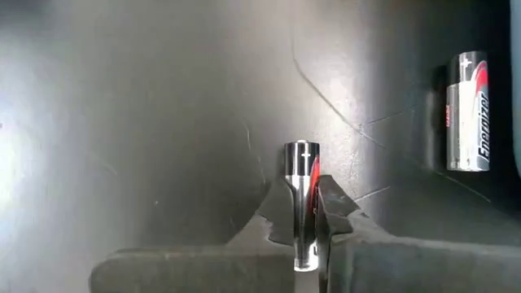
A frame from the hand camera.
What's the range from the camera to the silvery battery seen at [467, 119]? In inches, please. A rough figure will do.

4 inches

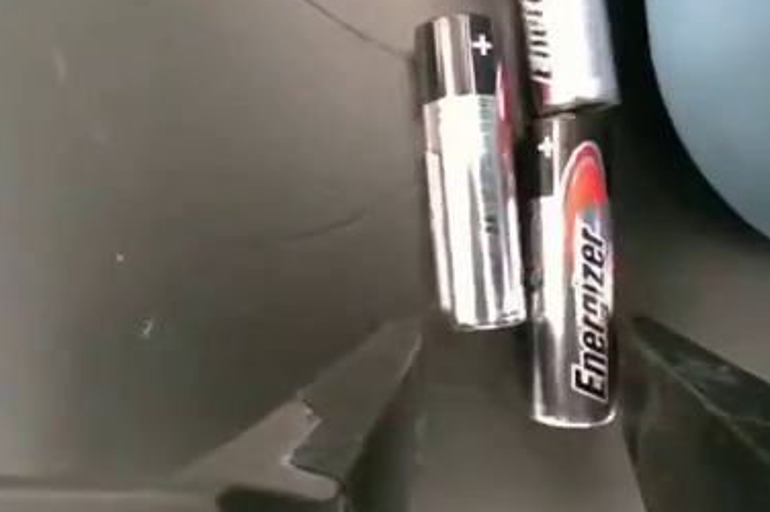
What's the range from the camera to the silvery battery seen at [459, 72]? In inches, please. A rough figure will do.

4 inches

